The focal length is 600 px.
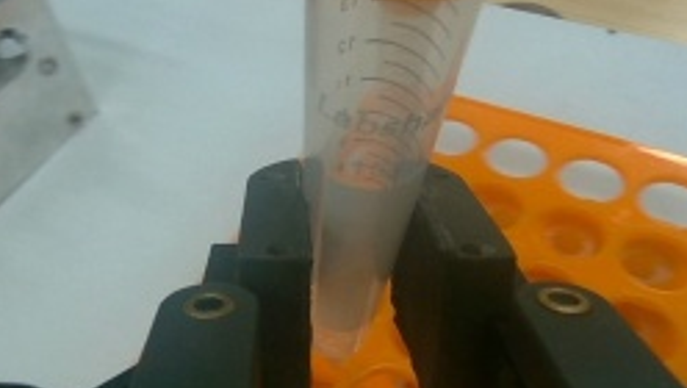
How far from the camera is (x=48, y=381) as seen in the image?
0.20m

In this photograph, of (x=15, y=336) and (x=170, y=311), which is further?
(x=15, y=336)

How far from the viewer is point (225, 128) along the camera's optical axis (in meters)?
0.28

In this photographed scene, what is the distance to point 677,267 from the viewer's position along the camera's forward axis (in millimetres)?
160

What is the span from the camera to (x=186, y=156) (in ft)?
0.89

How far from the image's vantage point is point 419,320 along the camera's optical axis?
8.5cm

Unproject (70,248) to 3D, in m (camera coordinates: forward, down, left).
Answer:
(0.239, 0.022, 0.112)

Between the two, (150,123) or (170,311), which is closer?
(170,311)

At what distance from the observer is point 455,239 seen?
0.250 ft

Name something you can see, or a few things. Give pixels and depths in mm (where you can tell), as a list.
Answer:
- orange rack (677, 231): 165 mm
- orange-capped tube (386, 148)

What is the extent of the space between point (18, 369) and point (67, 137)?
0.395 feet

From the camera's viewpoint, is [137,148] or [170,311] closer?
[170,311]

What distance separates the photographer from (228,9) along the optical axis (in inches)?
13.74

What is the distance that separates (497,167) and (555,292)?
11.5cm

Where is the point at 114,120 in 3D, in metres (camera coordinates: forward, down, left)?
(0.290, -0.036, 0.112)

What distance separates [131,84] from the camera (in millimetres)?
308

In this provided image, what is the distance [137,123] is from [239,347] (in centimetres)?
24.7

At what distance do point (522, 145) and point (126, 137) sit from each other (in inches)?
7.17
